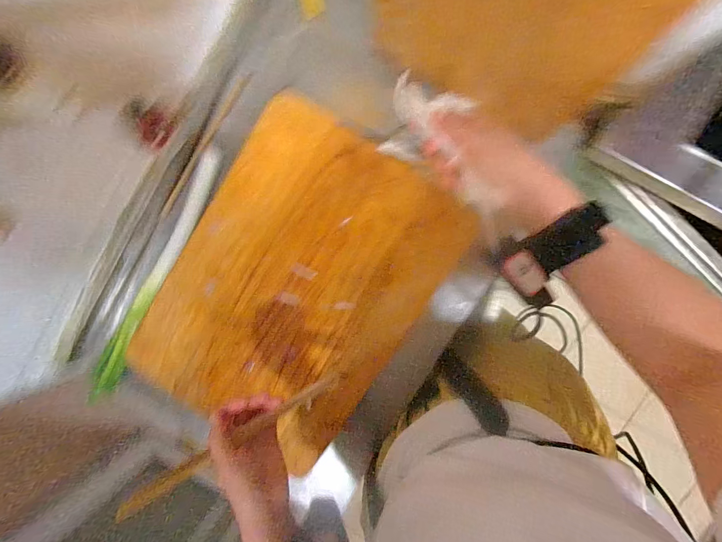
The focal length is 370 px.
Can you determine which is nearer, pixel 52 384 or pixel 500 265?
pixel 500 265

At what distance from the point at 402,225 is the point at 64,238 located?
0.41 m

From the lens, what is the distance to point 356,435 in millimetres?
508

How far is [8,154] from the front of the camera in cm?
31.0

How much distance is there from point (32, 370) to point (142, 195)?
0.28 meters

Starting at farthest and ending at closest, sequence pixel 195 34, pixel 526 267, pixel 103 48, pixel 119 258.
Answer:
pixel 119 258, pixel 195 34, pixel 103 48, pixel 526 267

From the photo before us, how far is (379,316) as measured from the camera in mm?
488

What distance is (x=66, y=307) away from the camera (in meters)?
0.50

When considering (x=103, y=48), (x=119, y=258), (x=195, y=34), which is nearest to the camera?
(x=103, y=48)

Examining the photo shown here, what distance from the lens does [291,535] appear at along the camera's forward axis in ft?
1.19

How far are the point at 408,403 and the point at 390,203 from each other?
27.3 cm

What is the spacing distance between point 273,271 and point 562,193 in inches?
13.62

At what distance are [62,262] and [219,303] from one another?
0.20 meters

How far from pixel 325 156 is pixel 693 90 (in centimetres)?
46.5

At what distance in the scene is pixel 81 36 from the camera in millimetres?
340

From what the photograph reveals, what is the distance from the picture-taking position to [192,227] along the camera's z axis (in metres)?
0.51

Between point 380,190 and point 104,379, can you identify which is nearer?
point 380,190

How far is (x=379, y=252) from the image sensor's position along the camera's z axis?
1.563 feet

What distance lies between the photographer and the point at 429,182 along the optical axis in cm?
46.0

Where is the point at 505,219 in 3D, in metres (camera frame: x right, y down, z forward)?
(0.127, -0.046, 0.322)

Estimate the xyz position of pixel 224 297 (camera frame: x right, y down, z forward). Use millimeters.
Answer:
(-187, 36, 503)

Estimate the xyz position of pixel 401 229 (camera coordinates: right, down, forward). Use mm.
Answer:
(52, -54, 472)

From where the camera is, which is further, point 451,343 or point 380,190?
point 451,343
